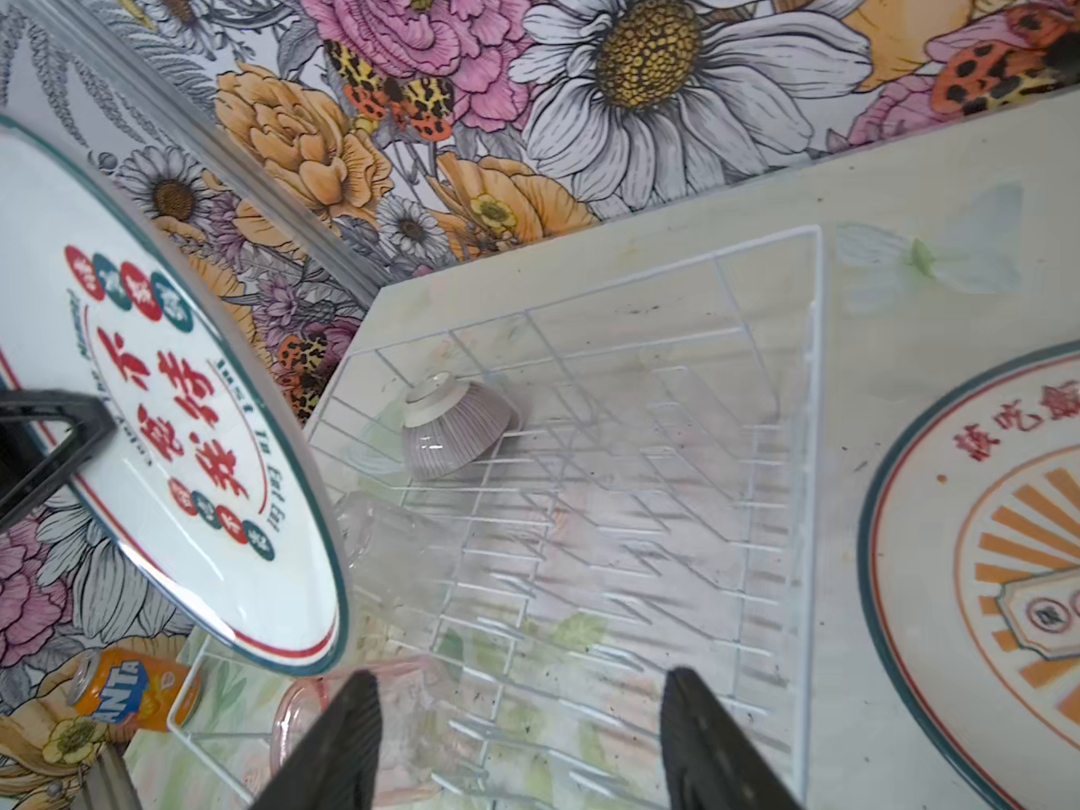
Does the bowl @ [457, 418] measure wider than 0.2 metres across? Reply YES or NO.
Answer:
NO
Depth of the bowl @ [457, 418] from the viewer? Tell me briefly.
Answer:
0.470 metres from the camera.
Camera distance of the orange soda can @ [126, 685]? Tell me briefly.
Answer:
It's roughly 0.565 metres from the lens.
